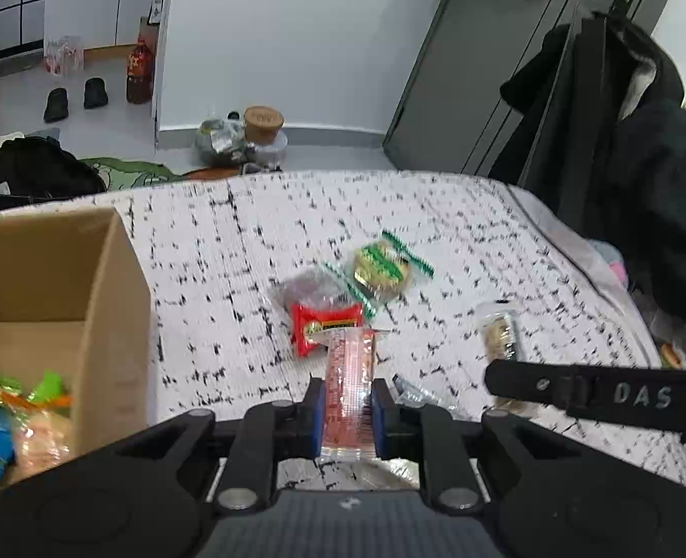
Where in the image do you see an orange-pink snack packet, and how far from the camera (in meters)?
(348, 381), 0.145 meters

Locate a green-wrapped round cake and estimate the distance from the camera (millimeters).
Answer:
(384, 269), 317 millimeters

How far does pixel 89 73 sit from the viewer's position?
1.486 m

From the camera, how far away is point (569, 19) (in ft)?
2.352

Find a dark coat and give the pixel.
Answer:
(658, 162)

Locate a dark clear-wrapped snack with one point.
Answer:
[305, 289]

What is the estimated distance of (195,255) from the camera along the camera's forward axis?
12.21 inches

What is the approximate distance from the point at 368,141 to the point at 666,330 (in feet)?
4.455

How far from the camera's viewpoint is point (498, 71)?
99.4cm

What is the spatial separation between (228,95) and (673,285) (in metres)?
1.323

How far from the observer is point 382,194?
1.352ft

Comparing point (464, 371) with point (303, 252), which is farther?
point (303, 252)

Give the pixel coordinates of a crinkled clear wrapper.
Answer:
(417, 396)

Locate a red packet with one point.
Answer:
(325, 325)

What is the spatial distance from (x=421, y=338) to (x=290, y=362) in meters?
0.110

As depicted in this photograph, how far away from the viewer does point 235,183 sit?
14.74 inches

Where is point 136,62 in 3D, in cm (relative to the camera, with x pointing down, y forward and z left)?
(-90.5, 120.4, 85.5)

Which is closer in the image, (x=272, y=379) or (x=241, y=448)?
(x=241, y=448)

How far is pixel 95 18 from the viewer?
144.3 centimetres

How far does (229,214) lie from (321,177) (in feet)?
0.399

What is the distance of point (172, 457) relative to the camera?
0.067 metres

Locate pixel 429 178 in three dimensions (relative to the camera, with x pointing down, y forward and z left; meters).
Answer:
(-0.132, 0.476, -0.113)

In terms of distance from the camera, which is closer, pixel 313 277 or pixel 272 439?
pixel 272 439
